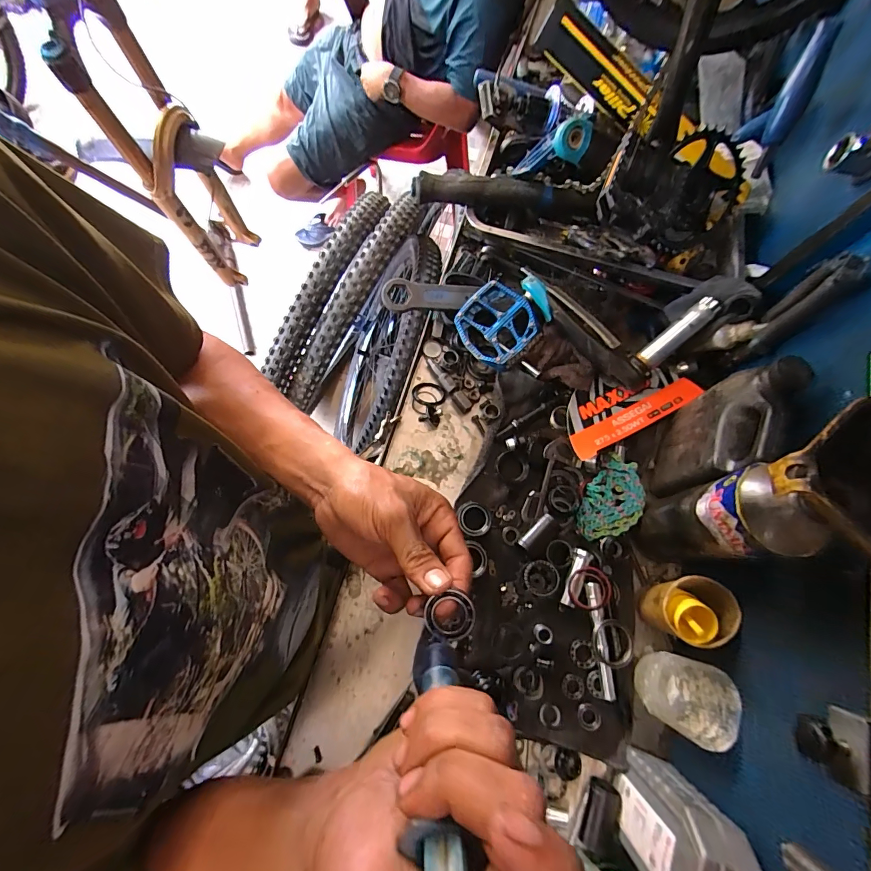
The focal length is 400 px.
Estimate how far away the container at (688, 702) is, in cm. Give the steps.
Endpoints: (637, 663), (739, 731)
True span ≈ 13.4 cm
Span in the image = √((739 - 637)² + (731 - 663)²) = 123 px
Distance from the camera = focal length · true span / span in the image = 400 · 13.4 / 123 = 43.6 cm
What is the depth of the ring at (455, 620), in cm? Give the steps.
Endpoints: (451, 589), (451, 641)
True span ≈ 3.3 cm
Span in the image = 641 - 589 = 52 px
Distance from the camera = focal length · true span / span in the image = 400 · 3.3 / 52 = 25.4 cm
